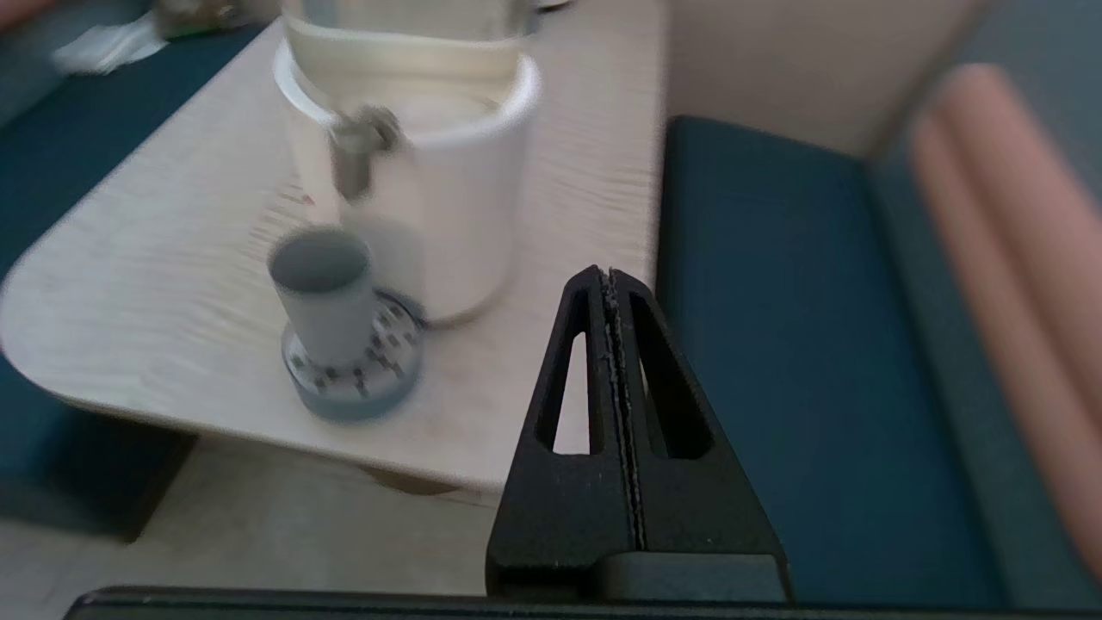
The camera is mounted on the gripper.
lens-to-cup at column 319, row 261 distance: 43.5 cm
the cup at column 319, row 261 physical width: 6.7 cm
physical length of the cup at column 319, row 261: 11.8 cm
